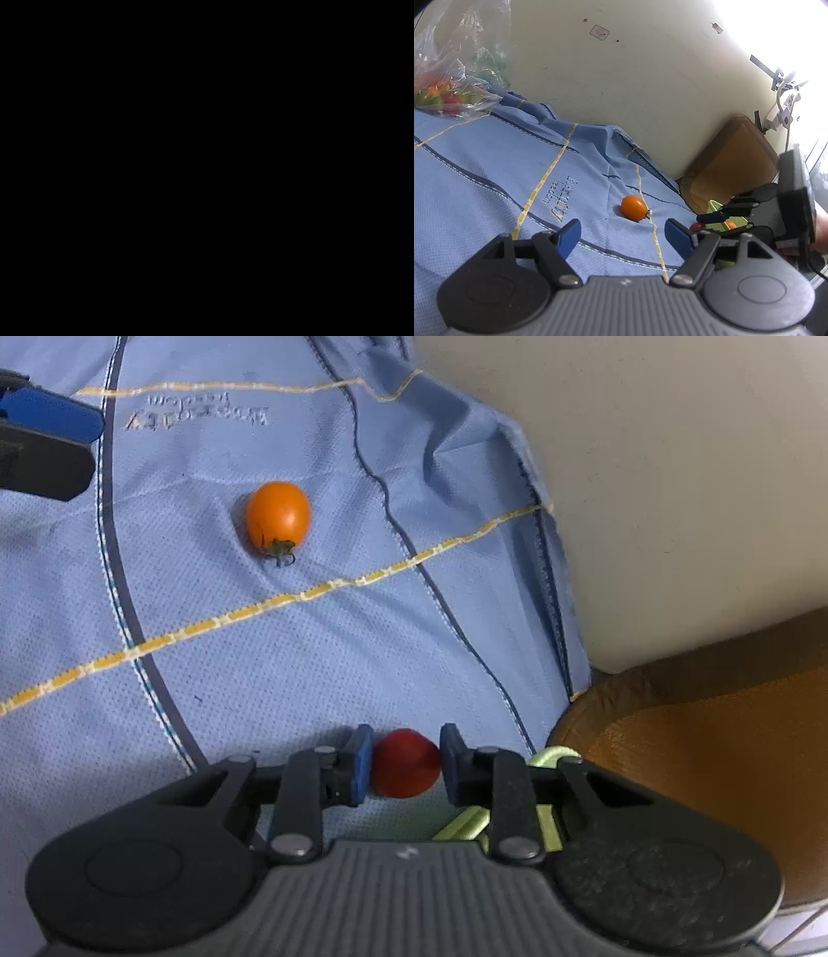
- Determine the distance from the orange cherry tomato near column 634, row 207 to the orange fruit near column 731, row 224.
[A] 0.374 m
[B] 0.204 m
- B
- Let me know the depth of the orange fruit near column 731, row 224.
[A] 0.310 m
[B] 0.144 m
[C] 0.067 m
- A
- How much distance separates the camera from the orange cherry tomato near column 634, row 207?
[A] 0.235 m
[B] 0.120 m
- A
